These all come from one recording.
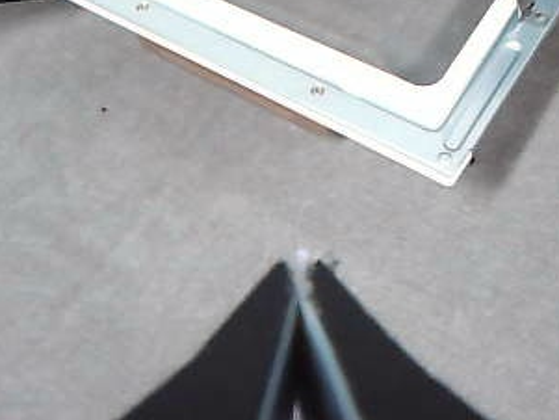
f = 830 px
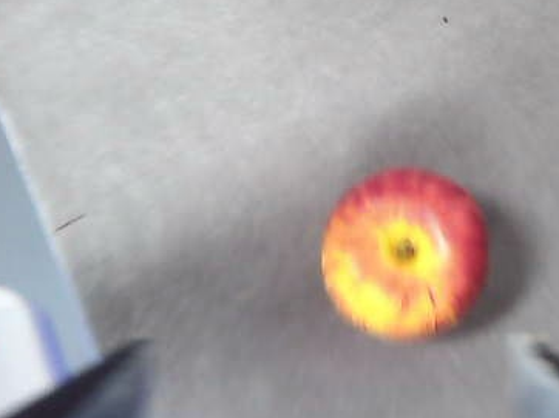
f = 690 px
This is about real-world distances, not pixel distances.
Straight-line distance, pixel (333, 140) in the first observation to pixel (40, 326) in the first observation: 18.4 centimeters.
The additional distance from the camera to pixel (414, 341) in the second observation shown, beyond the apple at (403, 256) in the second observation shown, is 4.4 centimeters.
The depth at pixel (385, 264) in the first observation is 42.9 centimeters.
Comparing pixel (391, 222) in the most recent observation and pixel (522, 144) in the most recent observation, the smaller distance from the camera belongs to pixel (391, 222) in the most recent observation.
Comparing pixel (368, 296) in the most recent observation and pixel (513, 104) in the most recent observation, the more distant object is pixel (513, 104) in the most recent observation.
